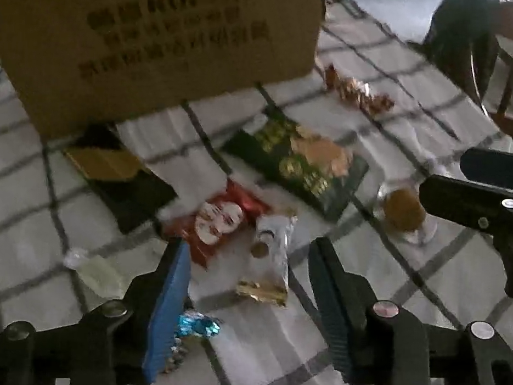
> Which is the narrower of the two in the real world, the green chip bag at (297,163) or the cardboard box at (154,7)?
the green chip bag
> In this photo, with respect to the small white packet at (272,243), does the cardboard box at (154,7) appear left or right?
left
> Which side of the image would the green chip bag at (297,163) move toward on its way to the cardboard box at (154,7), the left or the right?
left
> To bring the small white packet at (272,243) over to the green chip bag at (297,163), does the robot need to move it down or up in the image?
up
> Looking through the camera, how would the cardboard box at (154,7) have to move, left/right, up/down and forward/back, to end up at the red packet at (223,221)?
4.4 cm to the right, then 12.4 cm down, then 1.2 cm back
